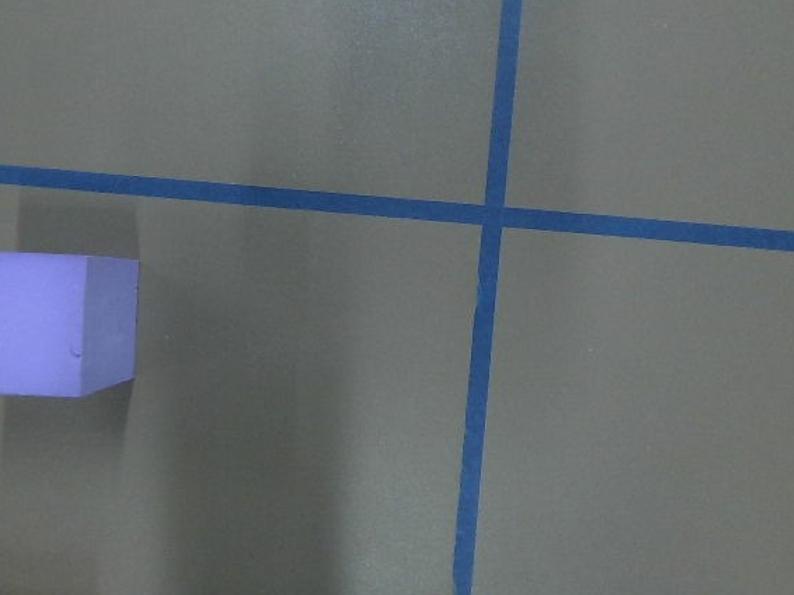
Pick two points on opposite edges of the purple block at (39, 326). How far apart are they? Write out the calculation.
Physical span: about 6.0 cm
Opposite edges: (36, 394), (43, 255)
Span in pixels = sqrt((43 - 36)^2 + (394 - 255)^2) = 139 px
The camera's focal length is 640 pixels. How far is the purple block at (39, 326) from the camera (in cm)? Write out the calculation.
Distance from the camera = focal length * physical span / span in pixels = 640 * 6.0 / 139 = 27.6 cm
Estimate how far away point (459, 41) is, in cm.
33.9
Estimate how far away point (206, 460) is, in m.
0.34
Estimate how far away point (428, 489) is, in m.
0.33
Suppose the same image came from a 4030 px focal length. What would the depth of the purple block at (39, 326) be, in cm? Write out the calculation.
Distance from the camera = focal length * physical span / span in pixels = 4030 * 6.0 / 139 = 174.0 cm
